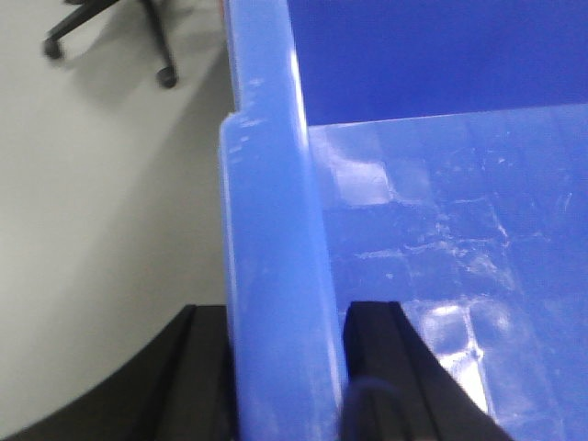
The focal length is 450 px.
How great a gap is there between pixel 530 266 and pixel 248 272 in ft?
0.766

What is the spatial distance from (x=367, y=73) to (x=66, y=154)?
4.240ft

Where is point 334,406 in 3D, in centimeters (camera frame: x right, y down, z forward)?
(0.9, 3.8, 8.5)

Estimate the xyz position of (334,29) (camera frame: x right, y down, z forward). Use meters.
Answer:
(0.026, -0.089, 0.236)

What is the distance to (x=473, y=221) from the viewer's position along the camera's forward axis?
0.876 feet

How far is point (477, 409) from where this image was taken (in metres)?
0.072

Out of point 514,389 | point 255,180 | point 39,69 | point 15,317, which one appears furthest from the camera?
point 39,69

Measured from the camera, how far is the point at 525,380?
25.0cm

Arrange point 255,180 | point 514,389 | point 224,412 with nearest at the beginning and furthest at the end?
1. point 224,412
2. point 255,180
3. point 514,389

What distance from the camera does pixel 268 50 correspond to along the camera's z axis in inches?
4.20

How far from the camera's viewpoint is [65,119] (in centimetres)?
142.8

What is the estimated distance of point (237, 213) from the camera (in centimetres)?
10.6

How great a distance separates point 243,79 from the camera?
0.335 ft

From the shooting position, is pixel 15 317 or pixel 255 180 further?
pixel 15 317

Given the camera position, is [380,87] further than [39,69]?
No

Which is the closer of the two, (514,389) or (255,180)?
(255,180)

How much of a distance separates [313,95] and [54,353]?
116.2 centimetres

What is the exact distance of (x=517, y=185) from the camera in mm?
286

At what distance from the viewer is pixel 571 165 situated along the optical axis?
305 millimetres

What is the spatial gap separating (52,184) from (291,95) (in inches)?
54.93

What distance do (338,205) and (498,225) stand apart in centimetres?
9.5

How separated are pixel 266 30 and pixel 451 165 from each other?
205mm

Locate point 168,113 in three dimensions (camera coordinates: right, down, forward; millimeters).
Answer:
(-376, -287, 1491)
